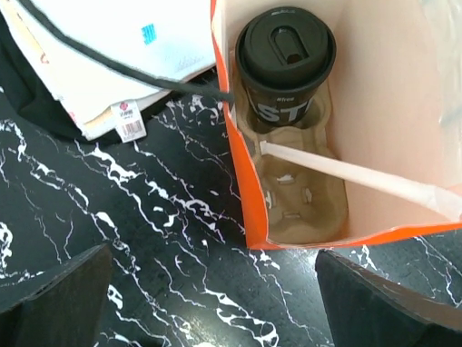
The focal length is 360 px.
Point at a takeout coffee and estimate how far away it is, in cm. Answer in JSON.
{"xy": [286, 46], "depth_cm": 30.4}
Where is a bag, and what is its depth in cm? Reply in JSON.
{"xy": [419, 144], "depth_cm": 22.3}
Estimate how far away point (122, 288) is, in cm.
41.3
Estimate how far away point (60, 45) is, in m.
0.411
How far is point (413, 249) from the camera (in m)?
0.406
